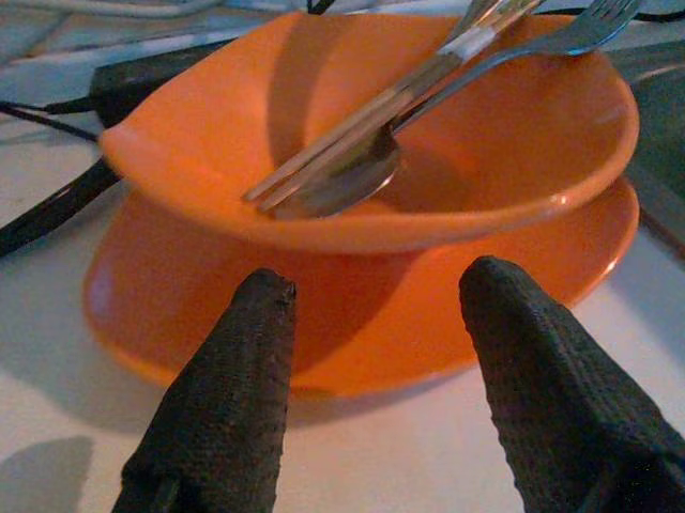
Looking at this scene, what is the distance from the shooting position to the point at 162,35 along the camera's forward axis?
1.010 feet

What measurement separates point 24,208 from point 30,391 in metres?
0.125

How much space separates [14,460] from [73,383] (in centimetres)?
2.8

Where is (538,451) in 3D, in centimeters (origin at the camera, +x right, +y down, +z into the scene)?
(3.0, 3.0, 6.7)

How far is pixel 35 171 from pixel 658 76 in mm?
421

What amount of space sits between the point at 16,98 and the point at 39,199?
0.121 meters

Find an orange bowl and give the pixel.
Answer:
(429, 139)

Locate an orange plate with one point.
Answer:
(214, 310)

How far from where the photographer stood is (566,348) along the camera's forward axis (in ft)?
0.220

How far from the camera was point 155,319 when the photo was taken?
156 millimetres

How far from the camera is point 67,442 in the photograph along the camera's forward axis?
0.143m

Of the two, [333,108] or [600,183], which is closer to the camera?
[600,183]

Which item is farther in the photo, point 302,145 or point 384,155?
point 302,145

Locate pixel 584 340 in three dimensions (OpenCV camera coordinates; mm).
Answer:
(38, 13, 70)

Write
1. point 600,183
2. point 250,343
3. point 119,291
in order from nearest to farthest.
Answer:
point 250,343 → point 600,183 → point 119,291

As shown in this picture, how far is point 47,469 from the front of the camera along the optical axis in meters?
0.138

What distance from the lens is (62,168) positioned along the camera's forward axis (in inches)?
10.35

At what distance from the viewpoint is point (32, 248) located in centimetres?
21.4

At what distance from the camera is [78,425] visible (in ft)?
0.482
